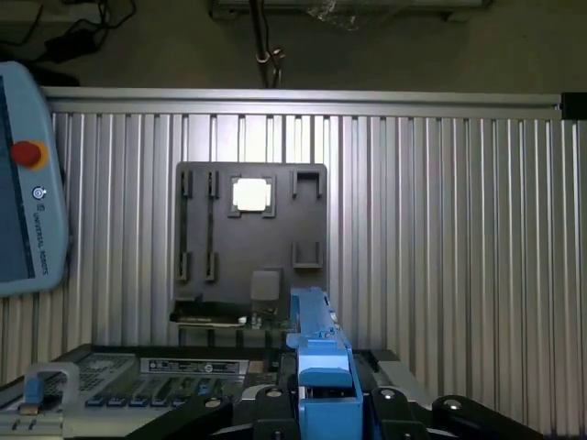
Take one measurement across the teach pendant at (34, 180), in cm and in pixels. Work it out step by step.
True span ≈ 27.1 cm
Endpoints: (34, 81), (34, 291)
Span in pixels = 291 - 81 = 210 px
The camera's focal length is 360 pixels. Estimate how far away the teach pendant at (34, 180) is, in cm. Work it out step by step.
Depth = focal length * true span / span in pixels = 360 * 27.1 / 210 = 46.5 cm
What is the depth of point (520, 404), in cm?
50.0
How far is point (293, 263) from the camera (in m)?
0.461
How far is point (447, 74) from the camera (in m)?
1.364
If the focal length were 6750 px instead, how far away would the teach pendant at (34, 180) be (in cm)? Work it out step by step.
Depth = focal length * true span / span in pixels = 6750 * 27.1 / 210 = 871.1 cm
